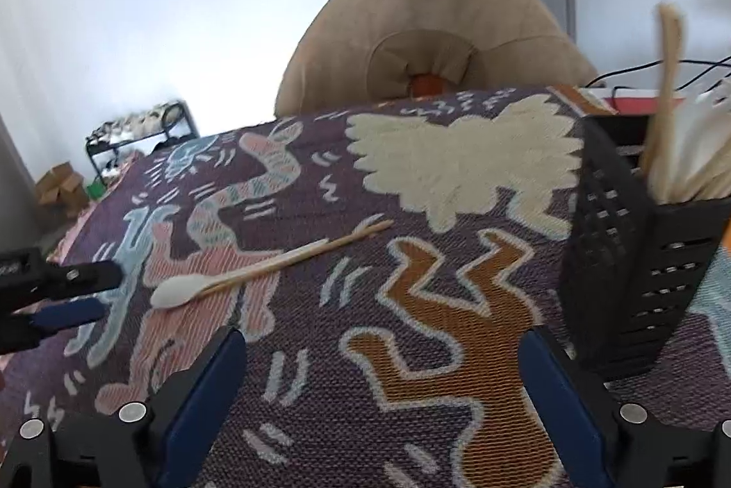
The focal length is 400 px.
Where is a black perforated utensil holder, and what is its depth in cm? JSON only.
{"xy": [635, 261], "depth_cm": 12.7}
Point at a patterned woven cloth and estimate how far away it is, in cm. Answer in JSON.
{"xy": [382, 472], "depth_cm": 17.1}
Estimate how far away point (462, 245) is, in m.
0.28
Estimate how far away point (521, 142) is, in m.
0.38
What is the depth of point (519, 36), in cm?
54.3
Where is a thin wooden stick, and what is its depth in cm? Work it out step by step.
Pixel: (251, 272)
Edges: (197, 293), (393, 221)
Size in the image = sqrt((393 - 197)**2 + (293 - 221)**2) = 209 px
Actual size ~ 16.9 cm
Depth = focal length * actual size / size in the image = 400 * 16.9 / 209 = 32.3 cm
